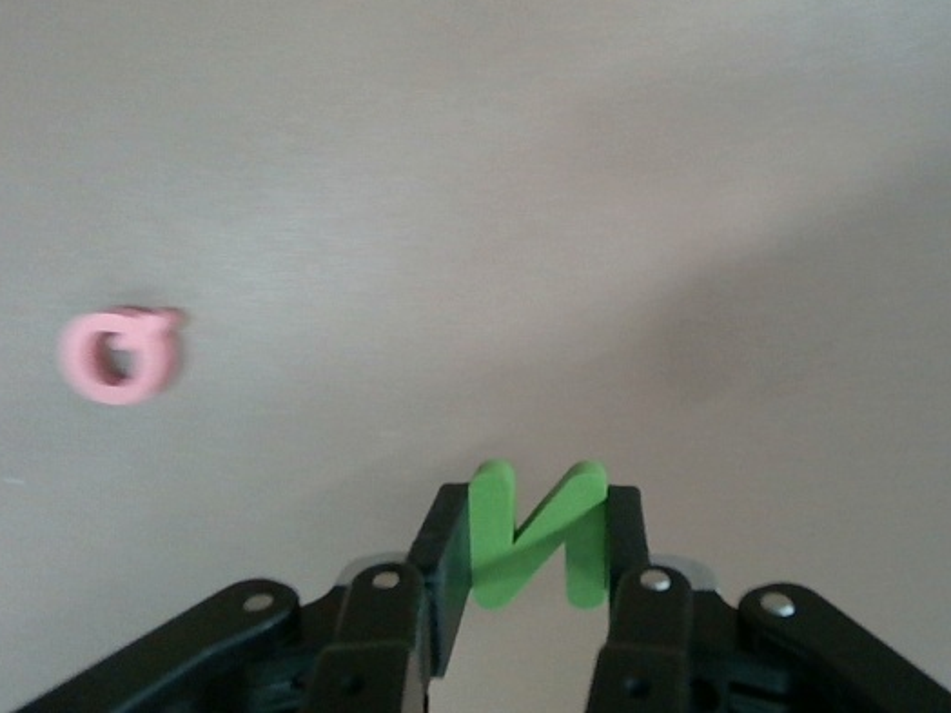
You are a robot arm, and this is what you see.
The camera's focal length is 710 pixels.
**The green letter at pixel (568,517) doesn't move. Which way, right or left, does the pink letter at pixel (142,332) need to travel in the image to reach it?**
right

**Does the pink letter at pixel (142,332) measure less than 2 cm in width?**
nope

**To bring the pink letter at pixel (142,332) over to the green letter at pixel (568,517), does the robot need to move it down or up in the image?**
down

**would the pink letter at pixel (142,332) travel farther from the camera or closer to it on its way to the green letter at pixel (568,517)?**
closer

